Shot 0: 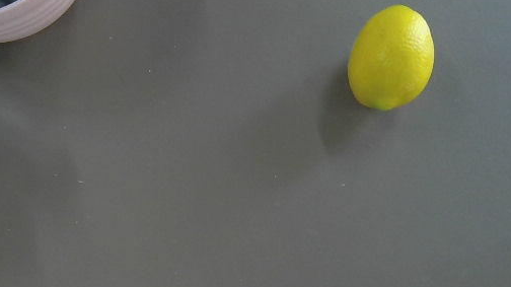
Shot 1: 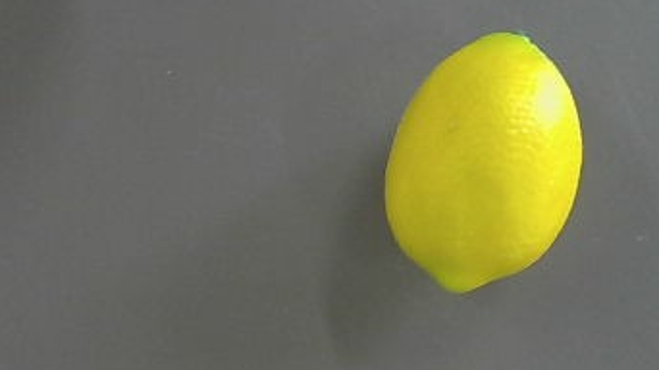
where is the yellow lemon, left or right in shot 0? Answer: right
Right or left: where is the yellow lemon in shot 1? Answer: right
